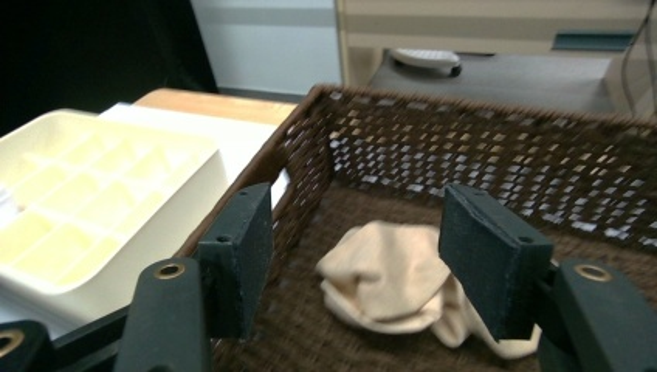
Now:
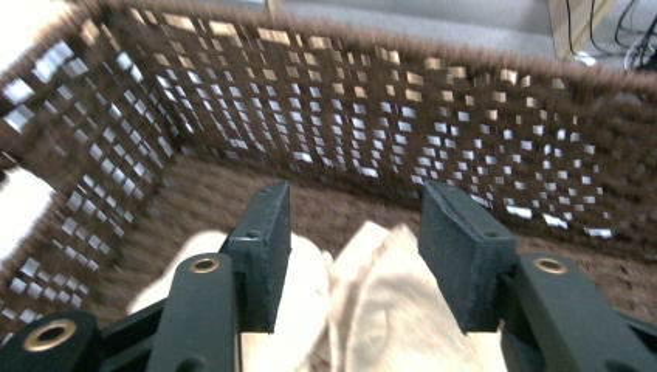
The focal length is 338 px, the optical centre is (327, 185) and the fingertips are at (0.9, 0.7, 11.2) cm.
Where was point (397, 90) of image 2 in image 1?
[490, 134]
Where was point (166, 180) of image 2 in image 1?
[323, 200]
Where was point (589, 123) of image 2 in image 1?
[620, 149]
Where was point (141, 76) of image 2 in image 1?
[325, 131]
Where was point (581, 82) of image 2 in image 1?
[609, 123]
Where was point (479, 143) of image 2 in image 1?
[546, 168]
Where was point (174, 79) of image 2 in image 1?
[342, 133]
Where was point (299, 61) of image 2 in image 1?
[429, 119]
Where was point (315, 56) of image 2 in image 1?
[440, 116]
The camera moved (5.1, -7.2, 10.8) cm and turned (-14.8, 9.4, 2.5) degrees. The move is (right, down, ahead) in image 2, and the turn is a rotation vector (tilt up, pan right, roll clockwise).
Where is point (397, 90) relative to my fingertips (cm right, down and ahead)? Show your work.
Match in image 1: (490, 134)
Lens distortion: small
Corrected for the turn = (490, 134) rotated by (14.8, -9.4, -2.5) degrees = (431, 39)
Parallax in y = 39 - 90 = -51 px
Pixels from centre = 39 - 185 = -146 px
Depth = (focal length × move down - pixels from centre × move ahead) / parallax = (338 × (-7.2) - (-146) × 10.8) / (-51) = (-2433.6 - (-1576.8)) / (-51) = -856.8 / (-51) = 16.8 cm
Right of the camera = (x - centre x) × depth / focal length = (397 - 327) × 16.8 / 338 = 3.5 cm
Down from the camera = (y - centre y) × depth / focal length = (90 - 185) × 16.8 / 338 = -4.7 cm
Offset = (right, down, depth) - fingertips = (3.5, -4.7, 16.8) - (0.9, 0.7, 11.2) = (2.6, -5.4, 5.6) cm
Between the fingers? no
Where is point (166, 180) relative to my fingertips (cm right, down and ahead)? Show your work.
Match in image 1: (323, 200)
Lens distortion: small
Corrected for the turn = (323, 200) rotated by (14.8, -9.4, -2.5) degrees = (265, 112)
Parallax in x = 265 - 166 = 99 px
Pixels from centre = 265 - 327 = -62 px
Depth = (focal length × move right - pixels from centre × move ahead) / parallax = (338 × 5.1 - (-62) × 10.8) / 99 = (1723.8 - (-669.6)) / 99 = 2393.4 / 99 = 24.2 cm
Right of the camera = (x - centre x) × depth / focal length = (166 - 327) × 24.2 / 338 = -11.5 cm
Down from the camera = (y - centre y) × depth / focal length = (180 - 185) × 24.2 / 338 = -0.4 cm
Offset = (right, down, depth) - fingertips = (-11.5, -0.4, 24.2) - (0.9, 0.7, 11.2) = (-12.4, -1.1, 13.0) cm
Between the fingers? no
